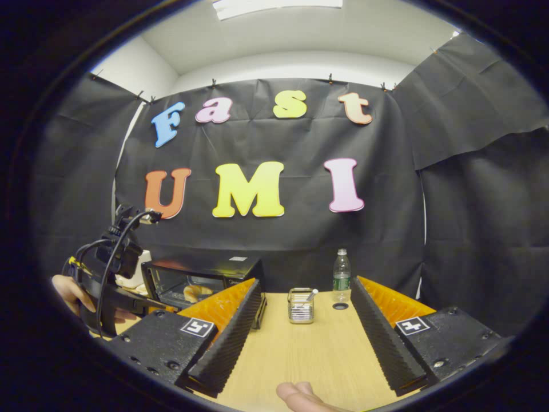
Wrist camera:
Input: From the viewpoint of this shot, is the oven under 20 centimetres away? (yes/no)
Output: no
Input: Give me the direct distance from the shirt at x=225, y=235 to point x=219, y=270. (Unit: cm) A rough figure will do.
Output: no shirt in view
Input: Give the depth of point x=149, y=237 relative to the camera. (Unit: cm) A rough figure will do.
Output: 87 centimetres
